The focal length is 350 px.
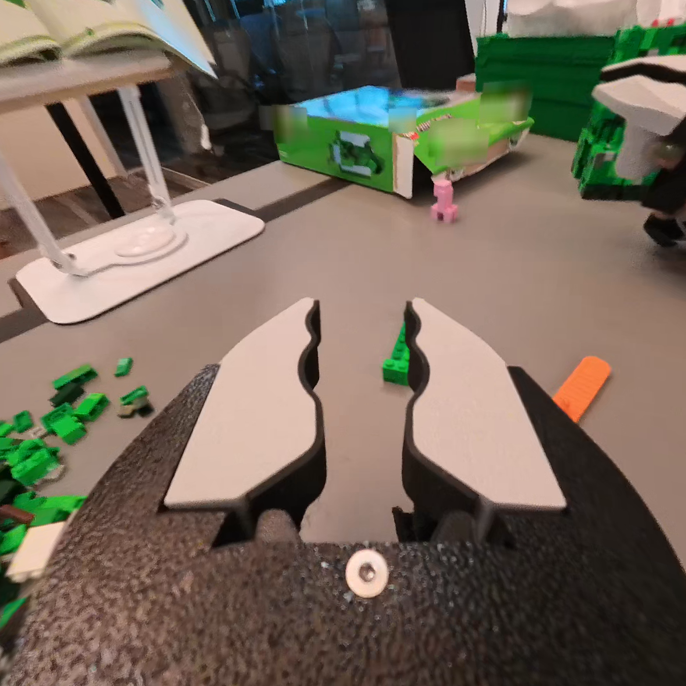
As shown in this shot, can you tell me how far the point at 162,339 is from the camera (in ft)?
0.939

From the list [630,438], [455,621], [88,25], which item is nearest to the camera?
[455,621]

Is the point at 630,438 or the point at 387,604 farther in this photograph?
the point at 630,438

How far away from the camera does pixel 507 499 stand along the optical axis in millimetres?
62

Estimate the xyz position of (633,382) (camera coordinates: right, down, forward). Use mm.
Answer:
(174, 23, 202)

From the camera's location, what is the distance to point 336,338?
0.264 metres

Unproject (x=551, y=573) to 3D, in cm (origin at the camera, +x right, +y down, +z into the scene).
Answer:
(2.9, 3.2, 5.0)

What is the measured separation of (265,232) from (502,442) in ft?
1.263

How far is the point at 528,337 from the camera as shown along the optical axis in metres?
0.239

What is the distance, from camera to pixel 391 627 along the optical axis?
0.150 feet

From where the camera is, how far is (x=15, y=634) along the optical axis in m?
0.149

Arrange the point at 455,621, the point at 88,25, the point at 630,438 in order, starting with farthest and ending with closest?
1. the point at 88,25
2. the point at 630,438
3. the point at 455,621

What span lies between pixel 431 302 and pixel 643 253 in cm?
19.8

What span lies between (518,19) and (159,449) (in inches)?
28.51

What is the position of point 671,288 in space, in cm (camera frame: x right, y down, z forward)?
(25.3, -4.3, 25.5)

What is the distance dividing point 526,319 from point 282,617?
255 millimetres

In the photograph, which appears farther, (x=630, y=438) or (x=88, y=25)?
(x=88, y=25)

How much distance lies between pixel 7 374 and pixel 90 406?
0.335ft

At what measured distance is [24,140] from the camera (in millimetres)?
2733

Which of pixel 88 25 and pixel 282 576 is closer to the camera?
pixel 282 576

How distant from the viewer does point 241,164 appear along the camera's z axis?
2.896m

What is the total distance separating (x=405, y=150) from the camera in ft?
1.256
